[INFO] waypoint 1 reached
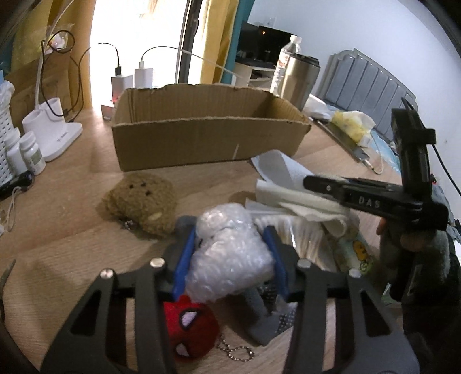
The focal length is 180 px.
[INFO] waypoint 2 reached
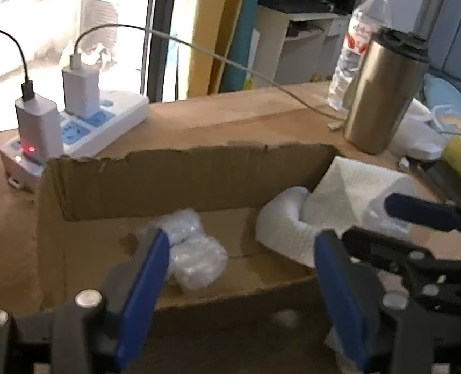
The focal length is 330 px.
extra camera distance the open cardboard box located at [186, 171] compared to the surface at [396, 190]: 5.0 centimetres
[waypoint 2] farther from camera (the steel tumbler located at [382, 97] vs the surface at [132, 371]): The steel tumbler located at [382, 97]
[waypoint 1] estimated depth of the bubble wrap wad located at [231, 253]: 9.1 centimetres
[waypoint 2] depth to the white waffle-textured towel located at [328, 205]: 26.5 centimetres
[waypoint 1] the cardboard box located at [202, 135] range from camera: 18.2 centimetres
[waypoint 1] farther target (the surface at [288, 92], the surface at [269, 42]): The surface at [269, 42]
